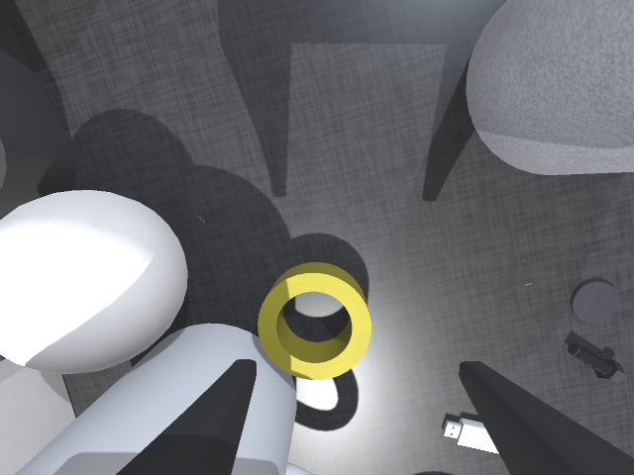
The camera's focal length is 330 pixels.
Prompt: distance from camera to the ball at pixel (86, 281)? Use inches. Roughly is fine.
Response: 4

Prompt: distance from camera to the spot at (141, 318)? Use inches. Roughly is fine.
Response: 4

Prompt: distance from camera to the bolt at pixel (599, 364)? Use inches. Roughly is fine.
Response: 6

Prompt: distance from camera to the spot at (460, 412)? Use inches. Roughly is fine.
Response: 6

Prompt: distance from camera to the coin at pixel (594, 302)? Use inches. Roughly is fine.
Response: 6

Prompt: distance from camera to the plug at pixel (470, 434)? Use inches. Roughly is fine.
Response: 6

